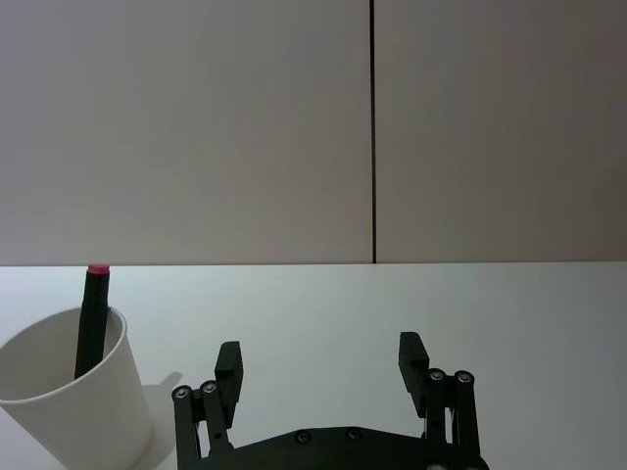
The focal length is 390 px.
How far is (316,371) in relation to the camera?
1.297 ft

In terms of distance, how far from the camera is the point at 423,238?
1.667ft

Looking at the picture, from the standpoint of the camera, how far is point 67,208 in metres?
0.543

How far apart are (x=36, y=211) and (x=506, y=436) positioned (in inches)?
25.24

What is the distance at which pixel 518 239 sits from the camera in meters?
0.494

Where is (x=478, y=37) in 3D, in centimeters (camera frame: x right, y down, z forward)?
(16.4, -19.5, 37.7)

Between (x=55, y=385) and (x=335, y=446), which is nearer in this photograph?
(x=335, y=446)

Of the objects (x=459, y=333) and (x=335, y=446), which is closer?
(x=335, y=446)

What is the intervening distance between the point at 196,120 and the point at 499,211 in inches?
15.13

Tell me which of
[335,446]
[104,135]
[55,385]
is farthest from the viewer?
[104,135]

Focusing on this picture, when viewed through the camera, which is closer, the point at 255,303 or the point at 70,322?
the point at 70,322

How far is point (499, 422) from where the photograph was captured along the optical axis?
1.113 feet

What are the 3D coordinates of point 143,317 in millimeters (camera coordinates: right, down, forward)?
(-210, 103, 480)

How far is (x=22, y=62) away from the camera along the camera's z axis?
1.438 ft

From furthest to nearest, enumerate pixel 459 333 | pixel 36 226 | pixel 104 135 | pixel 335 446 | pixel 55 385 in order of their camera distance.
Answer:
pixel 36 226, pixel 104 135, pixel 459 333, pixel 55 385, pixel 335 446

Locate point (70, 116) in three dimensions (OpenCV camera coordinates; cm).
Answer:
(-29.6, -14.6, 46.8)

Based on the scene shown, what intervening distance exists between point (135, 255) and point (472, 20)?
20.60 inches

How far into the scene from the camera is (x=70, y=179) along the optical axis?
0.517 m

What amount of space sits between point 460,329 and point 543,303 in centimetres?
11.0

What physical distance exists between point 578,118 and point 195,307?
1.605 ft

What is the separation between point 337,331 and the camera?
0.438 metres

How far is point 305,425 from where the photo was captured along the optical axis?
34.9 centimetres

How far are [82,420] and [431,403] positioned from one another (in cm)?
23.7
